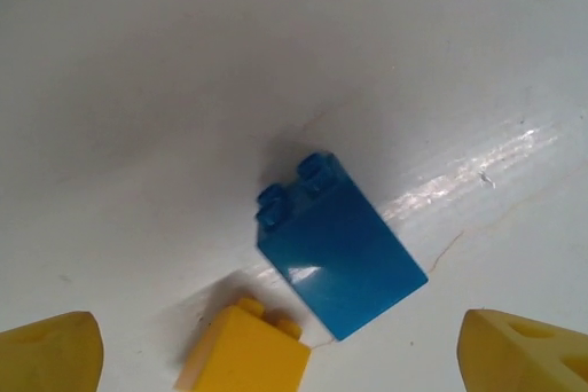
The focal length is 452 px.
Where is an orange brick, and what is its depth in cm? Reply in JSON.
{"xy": [246, 368], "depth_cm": 14.0}
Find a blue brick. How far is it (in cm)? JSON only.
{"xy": [339, 259], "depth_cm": 12.3}
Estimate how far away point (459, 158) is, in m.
0.149
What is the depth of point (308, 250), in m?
0.122
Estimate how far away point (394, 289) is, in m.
0.125
